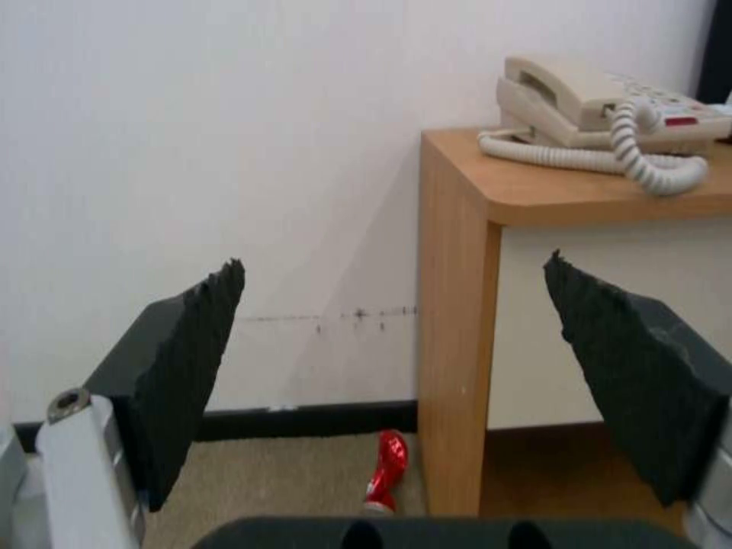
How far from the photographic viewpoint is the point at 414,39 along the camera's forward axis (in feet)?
1.79

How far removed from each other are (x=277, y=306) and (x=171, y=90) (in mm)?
308

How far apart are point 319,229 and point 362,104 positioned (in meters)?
0.17

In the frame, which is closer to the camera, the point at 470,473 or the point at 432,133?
the point at 470,473

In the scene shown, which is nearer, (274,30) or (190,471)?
(274,30)

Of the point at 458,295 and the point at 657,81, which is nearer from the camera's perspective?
the point at 458,295

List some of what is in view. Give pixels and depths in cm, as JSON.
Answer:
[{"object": "red can", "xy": [388, 470], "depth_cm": 66.0}]

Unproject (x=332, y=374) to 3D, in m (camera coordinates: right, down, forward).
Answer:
(-0.065, 0.139, 0.719)

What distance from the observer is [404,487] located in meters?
0.68

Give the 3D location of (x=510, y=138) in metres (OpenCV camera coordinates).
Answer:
(0.181, -0.133, 0.465)

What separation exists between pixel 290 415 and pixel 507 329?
52.5cm

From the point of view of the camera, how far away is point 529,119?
42.3cm

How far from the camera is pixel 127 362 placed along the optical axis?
0.253 feet

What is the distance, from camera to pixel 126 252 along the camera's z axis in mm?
630

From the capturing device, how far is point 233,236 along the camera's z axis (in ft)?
2.06

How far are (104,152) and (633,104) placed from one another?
68.7cm

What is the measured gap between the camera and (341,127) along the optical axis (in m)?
0.58

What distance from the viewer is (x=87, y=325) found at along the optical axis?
0.67 m
